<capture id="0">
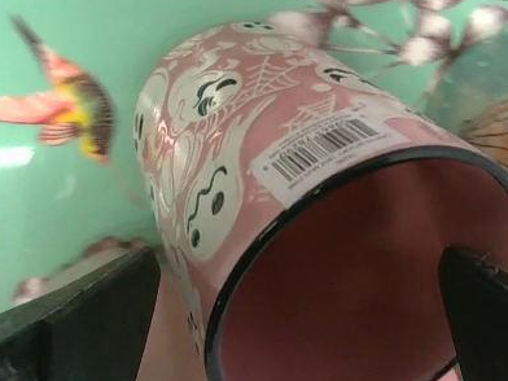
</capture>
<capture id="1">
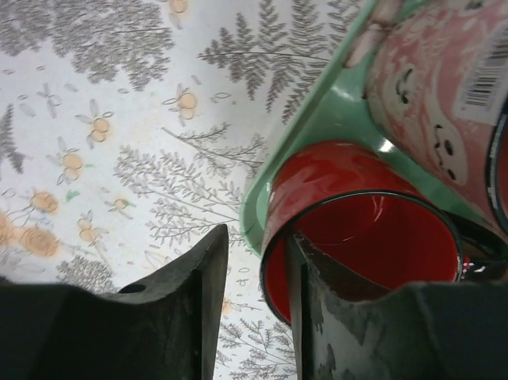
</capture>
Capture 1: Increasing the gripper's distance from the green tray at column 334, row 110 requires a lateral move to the left.
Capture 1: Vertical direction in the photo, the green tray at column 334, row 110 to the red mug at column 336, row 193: down.
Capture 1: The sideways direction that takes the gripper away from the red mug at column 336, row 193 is left.
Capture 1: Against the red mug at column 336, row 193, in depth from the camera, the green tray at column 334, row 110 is farther.
